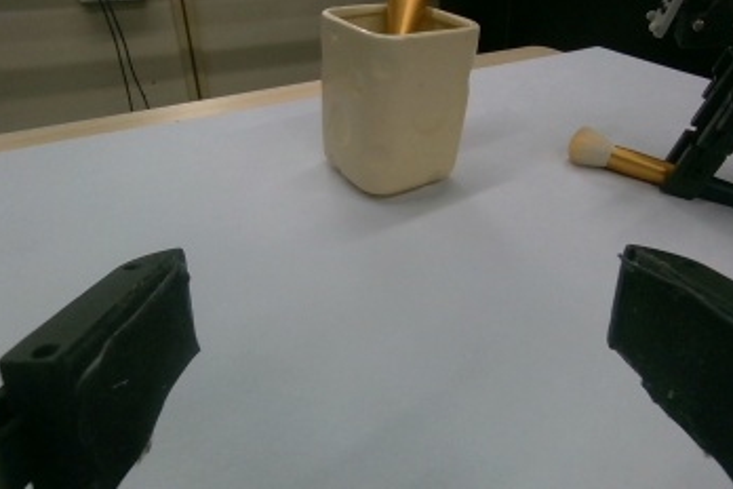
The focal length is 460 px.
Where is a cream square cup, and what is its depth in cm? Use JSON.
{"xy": [394, 76], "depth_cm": 26.2}
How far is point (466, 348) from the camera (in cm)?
21.7
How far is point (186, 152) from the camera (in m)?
0.366
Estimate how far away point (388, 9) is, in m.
0.309
